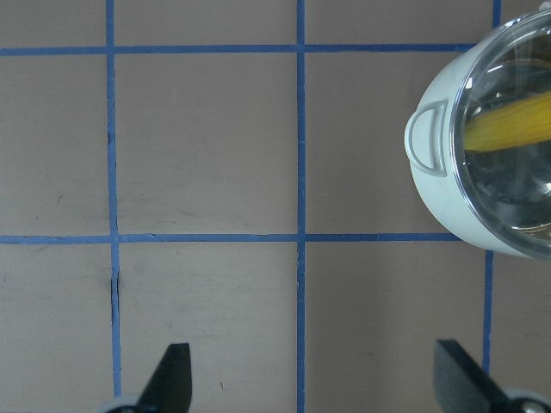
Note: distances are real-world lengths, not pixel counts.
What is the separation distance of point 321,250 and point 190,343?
0.209 meters

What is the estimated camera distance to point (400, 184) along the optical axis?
50.4cm

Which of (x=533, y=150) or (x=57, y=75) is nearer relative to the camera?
(x=533, y=150)

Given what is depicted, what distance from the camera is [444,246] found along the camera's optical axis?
508mm

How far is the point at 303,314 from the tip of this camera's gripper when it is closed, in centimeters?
36.3

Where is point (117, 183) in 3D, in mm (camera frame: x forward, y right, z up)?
(508, -206, 28)

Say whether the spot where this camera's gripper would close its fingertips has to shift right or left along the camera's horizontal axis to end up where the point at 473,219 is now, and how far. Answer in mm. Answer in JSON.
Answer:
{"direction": "right", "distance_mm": 174}

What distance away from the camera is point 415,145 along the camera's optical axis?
409 mm

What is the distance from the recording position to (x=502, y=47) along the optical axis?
37.4cm

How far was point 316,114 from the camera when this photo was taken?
501 mm

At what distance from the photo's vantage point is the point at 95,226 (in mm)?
511

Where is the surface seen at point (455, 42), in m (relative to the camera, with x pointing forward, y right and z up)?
(0.494, 0.220, 0.203)

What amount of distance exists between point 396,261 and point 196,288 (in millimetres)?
259

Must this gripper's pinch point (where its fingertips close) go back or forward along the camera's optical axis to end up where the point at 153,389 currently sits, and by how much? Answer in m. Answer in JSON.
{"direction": "back", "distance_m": 0.046}

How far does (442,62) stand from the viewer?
49.6 cm

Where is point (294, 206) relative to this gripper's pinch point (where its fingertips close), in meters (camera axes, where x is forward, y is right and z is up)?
(0.347, 0.008, 0.058)

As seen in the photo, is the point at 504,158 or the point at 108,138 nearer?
the point at 504,158

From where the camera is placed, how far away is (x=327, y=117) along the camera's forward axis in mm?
501

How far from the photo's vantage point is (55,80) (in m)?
0.502

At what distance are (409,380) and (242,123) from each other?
0.396 metres

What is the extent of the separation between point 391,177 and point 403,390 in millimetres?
277

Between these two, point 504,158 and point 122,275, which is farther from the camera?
point 122,275

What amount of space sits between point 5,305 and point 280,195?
38.7 centimetres

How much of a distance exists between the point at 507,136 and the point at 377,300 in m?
0.245

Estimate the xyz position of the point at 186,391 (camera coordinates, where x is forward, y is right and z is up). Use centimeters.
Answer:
(14.0, -3.3, -6.6)
